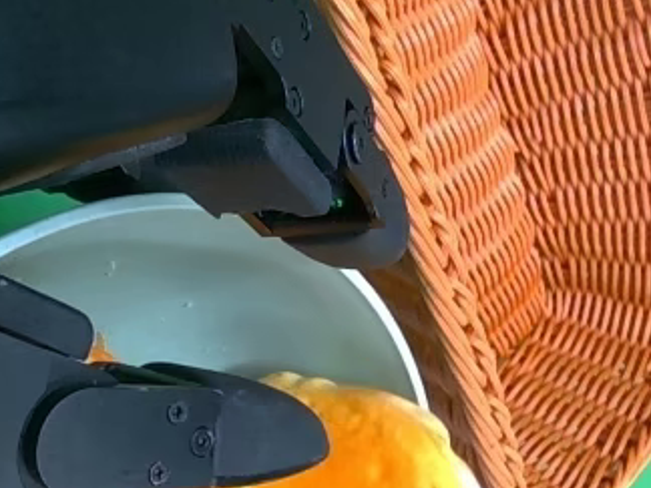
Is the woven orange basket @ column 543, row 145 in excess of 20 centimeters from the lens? yes
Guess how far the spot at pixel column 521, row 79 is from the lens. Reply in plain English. The distance from the camera to the spot at pixel column 521, row 79 comes out to 40.2 centimeters.
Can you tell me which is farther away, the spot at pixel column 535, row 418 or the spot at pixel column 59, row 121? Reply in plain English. Comparing the spot at pixel column 59, row 121 and the spot at pixel column 535, row 418, the more distant object is the spot at pixel column 535, row 418.
